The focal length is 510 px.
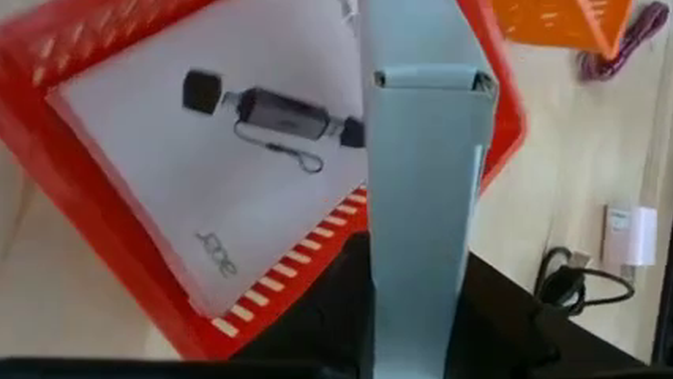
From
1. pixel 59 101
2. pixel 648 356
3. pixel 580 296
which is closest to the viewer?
pixel 59 101

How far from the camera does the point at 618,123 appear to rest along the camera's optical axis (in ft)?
1.284

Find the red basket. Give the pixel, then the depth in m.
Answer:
(73, 92), 0.119 m

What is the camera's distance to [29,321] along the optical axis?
143mm

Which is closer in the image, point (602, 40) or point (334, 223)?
point (334, 223)

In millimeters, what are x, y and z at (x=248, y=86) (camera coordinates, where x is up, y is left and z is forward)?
(29, 25, 145)

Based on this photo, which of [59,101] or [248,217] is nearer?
[59,101]

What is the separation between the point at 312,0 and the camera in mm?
155

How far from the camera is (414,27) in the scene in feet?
0.224

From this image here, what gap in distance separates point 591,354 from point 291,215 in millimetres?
104

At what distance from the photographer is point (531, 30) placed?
26.4 centimetres

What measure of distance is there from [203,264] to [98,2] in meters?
0.069

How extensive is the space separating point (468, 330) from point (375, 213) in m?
0.024

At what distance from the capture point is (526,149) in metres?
0.306

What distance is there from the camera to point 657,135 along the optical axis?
0.448 metres

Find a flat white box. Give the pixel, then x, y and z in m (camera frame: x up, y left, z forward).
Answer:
(413,202), at (-0.002, -0.010, 0.069)

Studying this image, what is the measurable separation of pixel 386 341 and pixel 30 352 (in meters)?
0.113

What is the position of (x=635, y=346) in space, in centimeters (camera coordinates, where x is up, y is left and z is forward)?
(-13.7, -26.1, 44.2)

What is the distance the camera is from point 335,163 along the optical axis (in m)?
0.164
